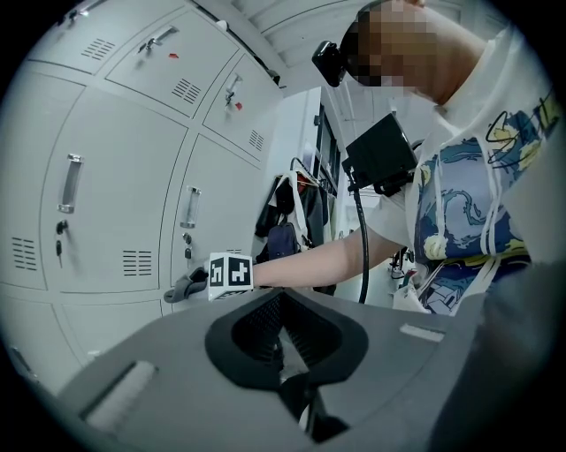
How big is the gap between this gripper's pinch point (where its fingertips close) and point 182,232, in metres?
0.33

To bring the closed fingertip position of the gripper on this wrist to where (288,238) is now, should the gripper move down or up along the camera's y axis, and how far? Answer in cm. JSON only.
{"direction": "down", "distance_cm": 5.0}

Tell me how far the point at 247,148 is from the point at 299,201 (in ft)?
2.19

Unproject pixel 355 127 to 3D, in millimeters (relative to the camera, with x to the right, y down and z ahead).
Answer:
(2470, -3293, 3615)

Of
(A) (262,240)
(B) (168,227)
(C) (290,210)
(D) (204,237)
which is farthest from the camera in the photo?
(A) (262,240)

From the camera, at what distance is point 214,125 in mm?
312

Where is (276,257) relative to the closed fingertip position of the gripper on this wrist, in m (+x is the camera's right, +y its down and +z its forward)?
(-0.053, 0.170, 0.774)

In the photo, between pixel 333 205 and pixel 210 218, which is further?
pixel 333 205

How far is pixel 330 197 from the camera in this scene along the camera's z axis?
5.123ft

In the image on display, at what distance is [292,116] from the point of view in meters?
1.39

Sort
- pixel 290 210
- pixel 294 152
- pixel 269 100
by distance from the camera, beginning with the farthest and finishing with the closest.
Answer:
1. pixel 294 152
2. pixel 290 210
3. pixel 269 100

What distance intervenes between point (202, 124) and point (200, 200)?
0.708ft

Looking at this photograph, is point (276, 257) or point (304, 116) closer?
point (276, 257)

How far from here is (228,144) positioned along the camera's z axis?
36.7cm

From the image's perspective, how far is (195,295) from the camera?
267mm

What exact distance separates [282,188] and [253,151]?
581 millimetres

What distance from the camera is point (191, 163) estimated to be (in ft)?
0.95

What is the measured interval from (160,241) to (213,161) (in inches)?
10.16

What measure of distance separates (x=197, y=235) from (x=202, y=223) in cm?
3.6

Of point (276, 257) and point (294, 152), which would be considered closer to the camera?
point (276, 257)

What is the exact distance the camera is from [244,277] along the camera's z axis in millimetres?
245

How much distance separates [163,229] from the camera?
0.840ft

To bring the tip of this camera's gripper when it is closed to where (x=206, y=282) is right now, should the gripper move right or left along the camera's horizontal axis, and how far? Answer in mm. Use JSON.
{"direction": "left", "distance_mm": 186}

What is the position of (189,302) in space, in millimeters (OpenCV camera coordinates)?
(-281, 236, 320)

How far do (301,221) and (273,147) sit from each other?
0.79 metres

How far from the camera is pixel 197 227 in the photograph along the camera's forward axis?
0.33 m

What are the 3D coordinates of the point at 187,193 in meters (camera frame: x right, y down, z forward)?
(-0.244, -0.079, 0.297)
